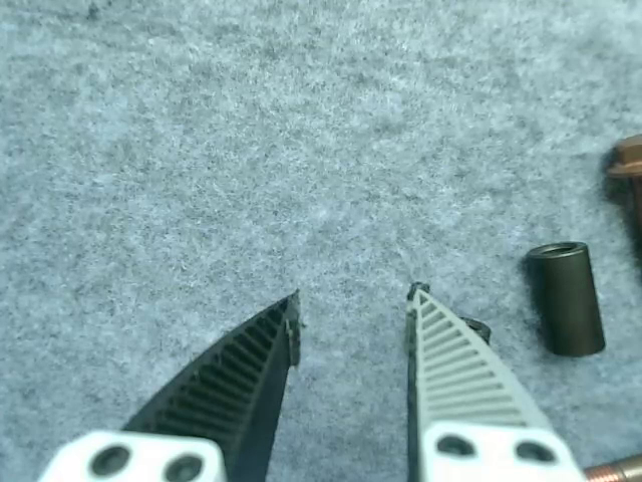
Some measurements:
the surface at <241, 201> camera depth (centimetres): 16
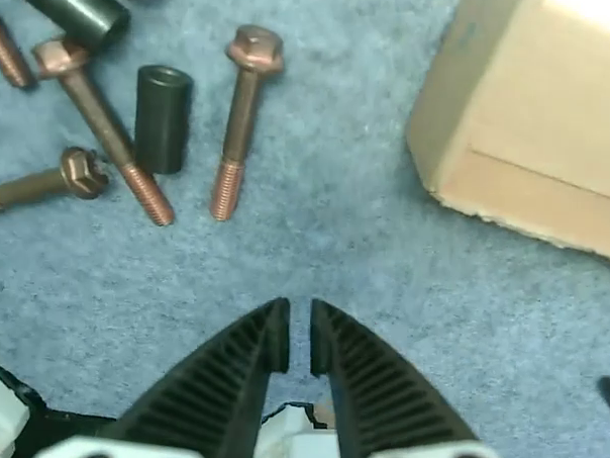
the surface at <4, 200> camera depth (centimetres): 19
